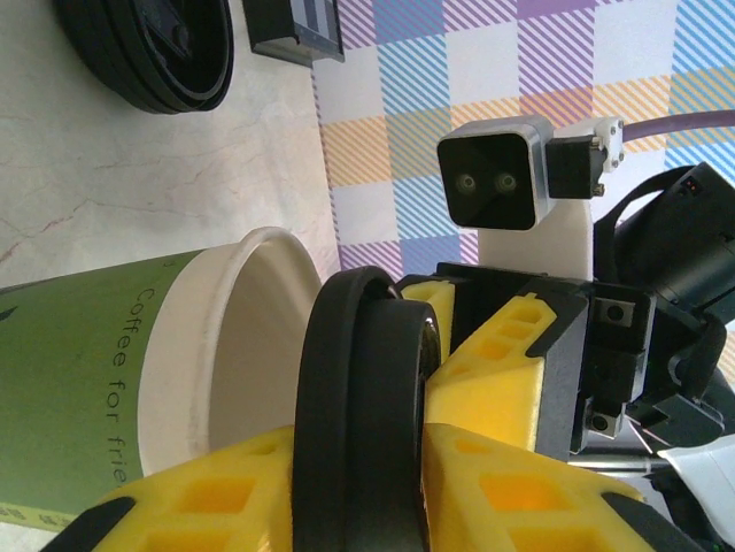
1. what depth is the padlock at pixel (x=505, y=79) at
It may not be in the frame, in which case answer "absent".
absent
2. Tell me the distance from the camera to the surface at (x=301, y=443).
7.7 cm
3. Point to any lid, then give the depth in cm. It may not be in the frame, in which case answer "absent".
(x=356, y=403), 8.3 cm
